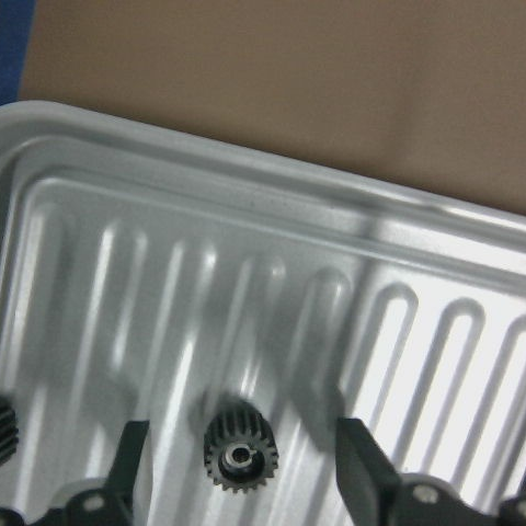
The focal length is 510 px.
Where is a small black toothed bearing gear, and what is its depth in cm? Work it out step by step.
Pixel: (240, 444)
Opposite edges: (226, 407), (250, 489)
Size in pixels = sqrt((250 - 226)^2 + (489 - 407)^2) = 85 px
Physical size: about 2.4 cm
Depth = focal length * physical size / size in pixels = 510 * 2.4 / 85 = 14.4 cm
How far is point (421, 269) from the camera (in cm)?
14.8
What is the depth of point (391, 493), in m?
0.113
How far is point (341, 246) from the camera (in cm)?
14.7
